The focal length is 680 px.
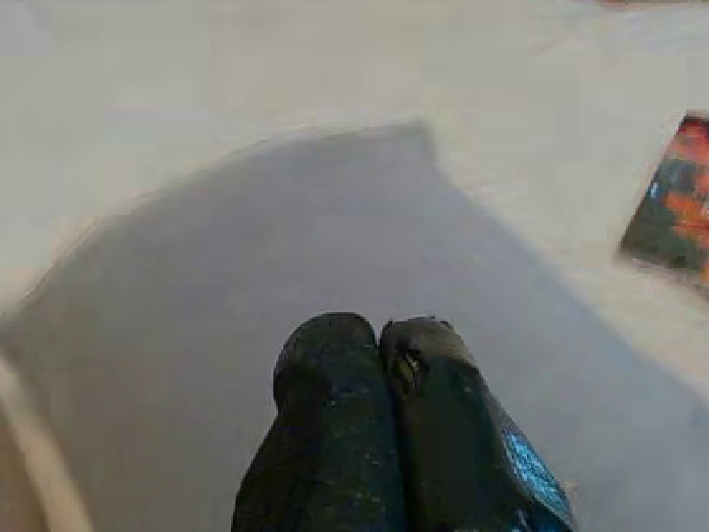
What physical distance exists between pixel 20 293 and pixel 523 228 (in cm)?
33.2

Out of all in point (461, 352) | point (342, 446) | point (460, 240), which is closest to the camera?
point (342, 446)

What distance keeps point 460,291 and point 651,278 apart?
0.390 feet

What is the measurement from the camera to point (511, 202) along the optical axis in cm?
47.3

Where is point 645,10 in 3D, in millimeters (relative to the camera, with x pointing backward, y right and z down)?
(-633, 264, -232)

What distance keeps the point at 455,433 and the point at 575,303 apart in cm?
36.0

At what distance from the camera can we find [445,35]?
636 mm

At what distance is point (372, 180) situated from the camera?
49.2 centimetres

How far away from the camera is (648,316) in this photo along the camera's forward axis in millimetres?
399

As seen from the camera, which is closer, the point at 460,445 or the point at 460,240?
the point at 460,445

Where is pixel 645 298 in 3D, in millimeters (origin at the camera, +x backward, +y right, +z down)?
(-409, 173, 20)

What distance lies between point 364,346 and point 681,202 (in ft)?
1.372

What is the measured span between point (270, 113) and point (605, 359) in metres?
0.331

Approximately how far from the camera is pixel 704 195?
446 millimetres

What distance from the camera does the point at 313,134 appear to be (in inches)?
21.16

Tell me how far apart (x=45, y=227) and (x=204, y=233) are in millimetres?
122

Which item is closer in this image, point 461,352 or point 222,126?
point 461,352

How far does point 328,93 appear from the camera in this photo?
0.581m

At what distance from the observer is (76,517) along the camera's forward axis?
329 mm

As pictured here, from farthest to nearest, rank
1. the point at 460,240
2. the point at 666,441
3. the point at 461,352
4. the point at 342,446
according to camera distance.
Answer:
1. the point at 460,240
2. the point at 666,441
3. the point at 461,352
4. the point at 342,446

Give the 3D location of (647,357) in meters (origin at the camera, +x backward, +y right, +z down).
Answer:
(-0.378, 0.162, 0.051)

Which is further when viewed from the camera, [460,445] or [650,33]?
[650,33]

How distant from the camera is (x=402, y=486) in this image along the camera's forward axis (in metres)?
0.066
